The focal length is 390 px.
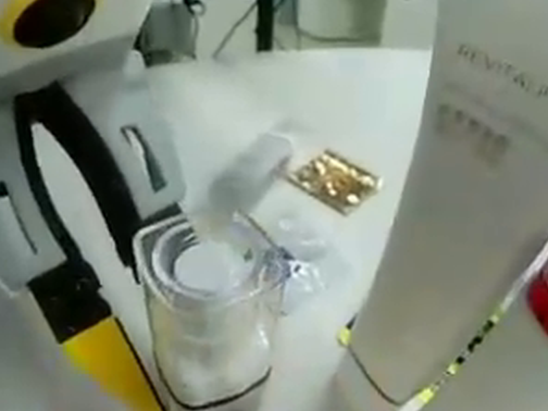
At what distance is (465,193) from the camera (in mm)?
100

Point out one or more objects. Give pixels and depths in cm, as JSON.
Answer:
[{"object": "gold sachet", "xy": [336, 178], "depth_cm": 32.7}, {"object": "tall white tube", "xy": [487, 180], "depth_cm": 9.3}]

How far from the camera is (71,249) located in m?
0.115

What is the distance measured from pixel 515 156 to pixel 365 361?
0.345 ft

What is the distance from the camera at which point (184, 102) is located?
0.433 metres

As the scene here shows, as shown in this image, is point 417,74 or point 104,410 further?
point 417,74

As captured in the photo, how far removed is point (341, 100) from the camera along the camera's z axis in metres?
0.474

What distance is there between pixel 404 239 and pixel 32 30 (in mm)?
124

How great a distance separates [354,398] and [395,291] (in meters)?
0.070

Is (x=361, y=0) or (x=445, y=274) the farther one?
(x=361, y=0)

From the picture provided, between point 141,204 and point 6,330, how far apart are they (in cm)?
13.6

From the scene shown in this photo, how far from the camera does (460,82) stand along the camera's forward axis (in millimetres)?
94

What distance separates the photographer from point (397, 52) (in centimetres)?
72.7

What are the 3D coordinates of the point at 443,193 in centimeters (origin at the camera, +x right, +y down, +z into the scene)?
(4.9, -0.5, 10.7)

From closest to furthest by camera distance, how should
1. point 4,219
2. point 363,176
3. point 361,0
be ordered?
point 4,219 < point 363,176 < point 361,0

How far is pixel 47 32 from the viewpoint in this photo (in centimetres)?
8.2

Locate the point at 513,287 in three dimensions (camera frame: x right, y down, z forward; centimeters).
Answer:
(6.6, 1.9, 9.1)

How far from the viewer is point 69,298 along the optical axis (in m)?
0.110
